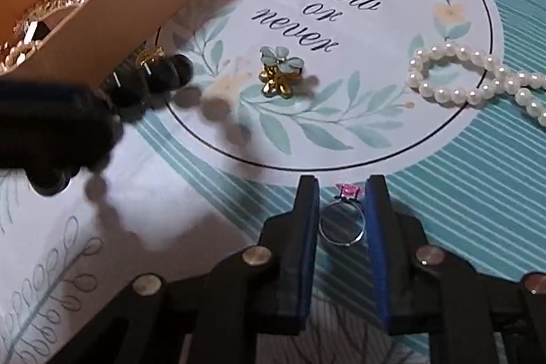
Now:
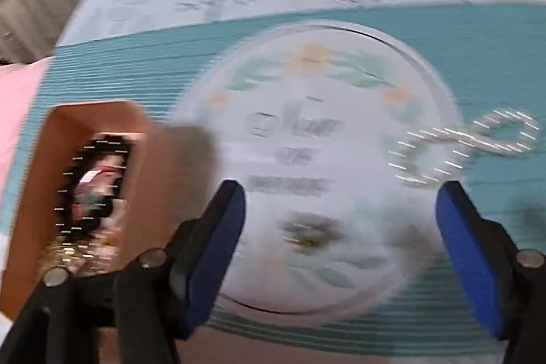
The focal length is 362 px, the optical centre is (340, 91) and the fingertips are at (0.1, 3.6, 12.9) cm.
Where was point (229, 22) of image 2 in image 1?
out of view
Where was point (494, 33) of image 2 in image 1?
out of view
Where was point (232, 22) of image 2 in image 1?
out of view
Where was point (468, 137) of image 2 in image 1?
[503, 75]
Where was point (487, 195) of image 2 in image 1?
[488, 143]
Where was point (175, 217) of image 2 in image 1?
[177, 16]
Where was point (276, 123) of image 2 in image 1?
out of view
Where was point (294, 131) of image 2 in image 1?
out of view
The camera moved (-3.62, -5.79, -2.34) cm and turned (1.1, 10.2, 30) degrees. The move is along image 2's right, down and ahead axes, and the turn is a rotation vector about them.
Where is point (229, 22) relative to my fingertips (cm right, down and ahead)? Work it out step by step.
Same point in image 1: out of view, so can't triangulate
Estimated depth ≈ 28.7 cm
Right of the camera ≈ -9.3 cm
Down from the camera ≈ -5.7 cm
Offset = (right, down, depth) - fingertips = (-9.3, -5.7, 28.7) - (0.1, 3.6, 12.9) = (-9.4, -9.3, 15.8) cm
Would closing now pinch that exact spot? no
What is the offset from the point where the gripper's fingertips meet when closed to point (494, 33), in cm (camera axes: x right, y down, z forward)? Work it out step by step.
Same point in image 1: out of view, so can't triangulate
Estimated depth ≈ 23.2 cm
Right of the camera ≈ 10.6 cm
Down from the camera ≈ -4.0 cm
Offset = (right, down, depth) - fingertips = (10.6, -4.0, 23.2) - (0.1, 3.6, 12.9) = (10.5, -7.6, 10.3) cm
Would closing now pinch that exact spot? no
